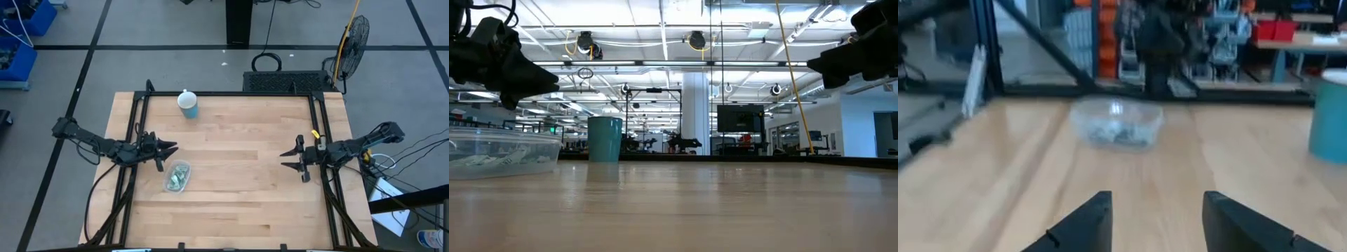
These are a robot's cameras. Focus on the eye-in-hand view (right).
depth of the spot at pixel (1197, 186)
[metres]
=> 0.432
What is the distance between the spot at pixel (1266, 59) and the tub at (1117, 127), measured point to point (metres)?
=> 2.349
Find the depth of the tub at (1117, 127). [metres]
=> 0.524
